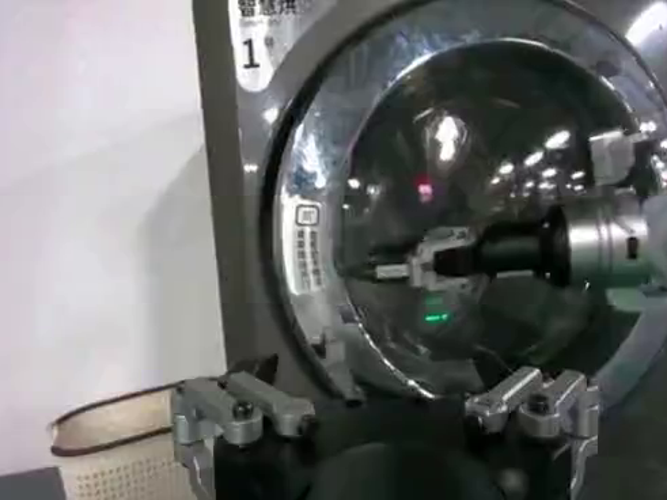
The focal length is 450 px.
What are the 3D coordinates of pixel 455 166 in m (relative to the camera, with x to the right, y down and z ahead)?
(0.157, -0.107, 0.568)

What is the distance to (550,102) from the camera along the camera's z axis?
55.7cm

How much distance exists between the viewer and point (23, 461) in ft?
3.828

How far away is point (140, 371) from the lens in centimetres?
121.2

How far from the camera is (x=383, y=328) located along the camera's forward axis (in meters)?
0.544

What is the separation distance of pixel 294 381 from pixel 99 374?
2.942 ft

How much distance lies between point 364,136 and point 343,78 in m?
0.069

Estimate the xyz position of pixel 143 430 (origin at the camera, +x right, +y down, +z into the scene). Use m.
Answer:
(-0.369, 0.351, 0.887)

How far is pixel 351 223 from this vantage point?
544mm

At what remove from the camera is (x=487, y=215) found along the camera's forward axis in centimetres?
56.5

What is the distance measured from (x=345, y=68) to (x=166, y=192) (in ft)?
2.830

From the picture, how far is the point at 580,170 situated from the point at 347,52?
1.082ft

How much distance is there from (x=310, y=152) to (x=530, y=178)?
0.286 meters

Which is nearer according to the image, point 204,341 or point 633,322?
point 633,322

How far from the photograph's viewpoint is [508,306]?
1.867 ft

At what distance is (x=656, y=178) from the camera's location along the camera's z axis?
1.799 feet

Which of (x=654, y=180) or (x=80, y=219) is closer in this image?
(x=654, y=180)

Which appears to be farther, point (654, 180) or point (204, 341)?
point (204, 341)

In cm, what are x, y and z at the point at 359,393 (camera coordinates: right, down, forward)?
(3.0, 16.5, 51.3)

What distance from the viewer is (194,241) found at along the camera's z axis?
1.242m

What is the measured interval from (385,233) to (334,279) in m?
0.098
